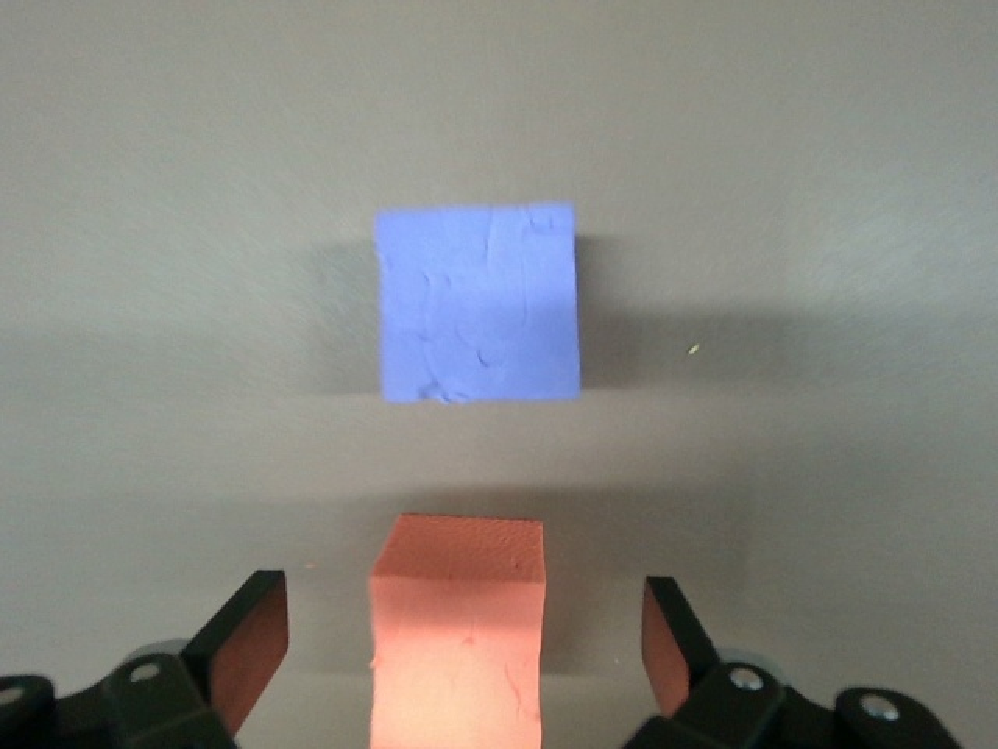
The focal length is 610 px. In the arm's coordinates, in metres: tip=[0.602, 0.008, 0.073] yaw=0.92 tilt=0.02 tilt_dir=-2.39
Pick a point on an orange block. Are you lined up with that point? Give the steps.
Orange block: pixel (459, 624)
Going straight down, the gripper lands at: (476, 550)
Error right in the picture ~ -0.005 m
Error up in the picture ~ -0.018 m
Picture right, in the arm's axes = (cos(yaw), sin(yaw)) = (cos(0.92), sin(0.92)) = (0.606, 0.796)
Picture up, in the arm's axes = (-sin(yaw), cos(yaw)) = (-0.796, 0.606)
Move = error right * picture right + error up * picture up = -0.005 * (0.606, 0.796) + (-0.018) * (-0.796, 0.606) = (0.011, -0.015) m
New position = tip + move = (0.602, 0.008) + (0.011, -0.015) = (0.613, -0.007) m
Distance to move = sqrt(0.011**2 + (-0.015)**2) = 0.019 m
Lined up (within 0.02 m)? 0.019 < 0.02, so yes
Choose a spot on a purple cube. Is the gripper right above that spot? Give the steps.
Purple cube: pixel (479, 303)
Going straight down, the gripper lands at: (476, 550)
Error right in the picture ~ 0.004 m
Error up in the picture ~ 0.084 m
Picture right, in the arm's axes = (cos(yaw), sin(yaw)) = (cos(0.92), sin(0.92)) = (0.606, 0.796)
Picture up, in the arm's axes = (-sin(yaw), cos(yaw)) = (-0.796, 0.606)
Move = error right * picture right + error up * picture up = 0.004 * (0.606, 0.796) + 0.084 * (-0.796, 0.606) = (-0.064, 0.054) m
New position = tip + move = (0.602, 0.008) + (-0.064, 0.054) = (0.538, 0.062) m
Distance to move = sqrt((-0.064)**2 + 0.054**2) = 0.084 m
Lined up (within 0.02 m)? 0.084 >= 0.02, so no
